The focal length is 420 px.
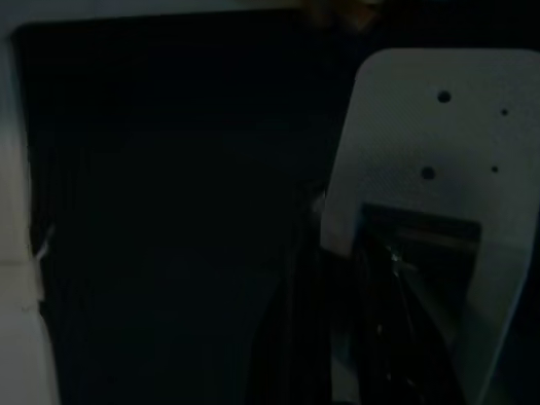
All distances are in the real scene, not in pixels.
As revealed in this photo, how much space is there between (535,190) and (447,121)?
0.082 feet

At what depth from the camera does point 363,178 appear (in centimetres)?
10.2

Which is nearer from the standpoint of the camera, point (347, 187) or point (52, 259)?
point (347, 187)

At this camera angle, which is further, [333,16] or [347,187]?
[333,16]

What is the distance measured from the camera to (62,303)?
64.4cm

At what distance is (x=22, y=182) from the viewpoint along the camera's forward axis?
65.0cm

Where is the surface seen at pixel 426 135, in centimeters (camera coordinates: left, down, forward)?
(-3.8, -1.6, 9.8)

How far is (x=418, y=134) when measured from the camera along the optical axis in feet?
0.325

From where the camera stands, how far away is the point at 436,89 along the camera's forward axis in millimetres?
98

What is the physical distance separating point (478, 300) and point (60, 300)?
670 millimetres

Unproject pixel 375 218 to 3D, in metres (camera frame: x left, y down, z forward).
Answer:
(-0.026, 0.004, 0.099)

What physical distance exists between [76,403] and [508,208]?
2.383 ft

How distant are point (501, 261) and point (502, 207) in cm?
1.2

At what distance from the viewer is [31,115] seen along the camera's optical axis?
64.2cm

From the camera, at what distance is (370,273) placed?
3.59 inches

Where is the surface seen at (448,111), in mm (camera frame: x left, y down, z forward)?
(-43, -22, 97)

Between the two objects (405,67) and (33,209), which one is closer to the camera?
(405,67)

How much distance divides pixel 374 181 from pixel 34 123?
26.32 inches

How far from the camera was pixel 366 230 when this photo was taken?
3.90 inches

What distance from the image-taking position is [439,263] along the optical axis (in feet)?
0.314
